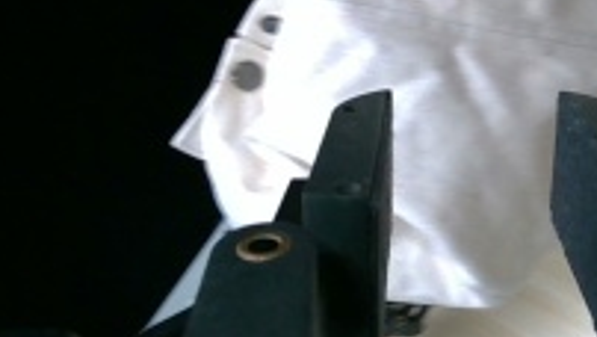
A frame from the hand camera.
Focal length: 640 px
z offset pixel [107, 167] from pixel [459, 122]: 73 cm.
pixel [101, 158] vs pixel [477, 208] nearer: Pixel [477, 208].
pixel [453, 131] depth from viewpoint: 19 cm.
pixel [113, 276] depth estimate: 98 cm.
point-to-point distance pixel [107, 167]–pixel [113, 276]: 16 cm.
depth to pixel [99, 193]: 92 cm.
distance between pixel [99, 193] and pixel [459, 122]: 80 cm.
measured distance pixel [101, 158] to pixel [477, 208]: 78 cm.
